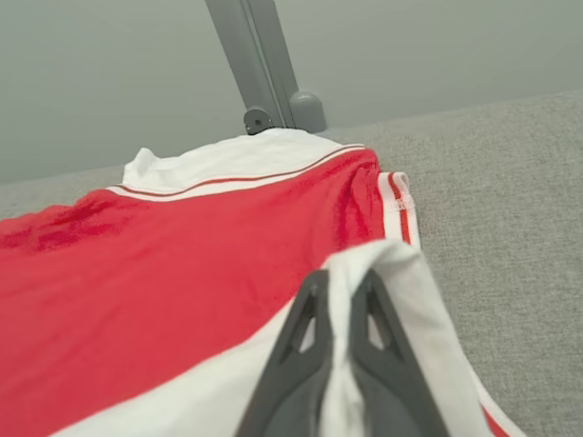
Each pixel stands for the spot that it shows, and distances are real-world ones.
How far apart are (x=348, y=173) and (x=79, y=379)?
0.161 m

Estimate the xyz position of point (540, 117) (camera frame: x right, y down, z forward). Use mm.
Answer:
(147, -60, 302)

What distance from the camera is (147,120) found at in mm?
708

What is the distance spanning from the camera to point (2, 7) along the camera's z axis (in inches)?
24.68

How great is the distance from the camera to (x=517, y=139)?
0.947 ft

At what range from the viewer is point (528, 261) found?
21.4 cm

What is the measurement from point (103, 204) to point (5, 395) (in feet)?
0.398

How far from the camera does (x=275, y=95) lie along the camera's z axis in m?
0.674

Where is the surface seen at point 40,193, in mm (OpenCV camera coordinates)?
(-177, -18, 379)

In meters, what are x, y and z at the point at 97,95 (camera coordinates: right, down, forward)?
(-0.248, -0.158, 0.690)

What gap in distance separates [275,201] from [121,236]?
89mm

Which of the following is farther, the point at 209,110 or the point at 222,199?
the point at 209,110

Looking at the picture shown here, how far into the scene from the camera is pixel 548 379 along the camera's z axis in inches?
6.80

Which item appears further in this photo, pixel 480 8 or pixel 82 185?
pixel 480 8

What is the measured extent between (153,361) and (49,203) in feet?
0.612

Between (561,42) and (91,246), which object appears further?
(561,42)

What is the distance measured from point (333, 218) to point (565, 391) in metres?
0.124

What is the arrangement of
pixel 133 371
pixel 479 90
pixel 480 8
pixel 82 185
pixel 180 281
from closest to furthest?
pixel 133 371, pixel 180 281, pixel 82 185, pixel 480 8, pixel 479 90

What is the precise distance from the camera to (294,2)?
595mm

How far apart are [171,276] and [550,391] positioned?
0.175m

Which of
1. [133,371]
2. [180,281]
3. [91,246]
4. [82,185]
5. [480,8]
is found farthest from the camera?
[480,8]

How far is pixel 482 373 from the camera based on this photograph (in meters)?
0.181

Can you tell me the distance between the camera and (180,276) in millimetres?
258
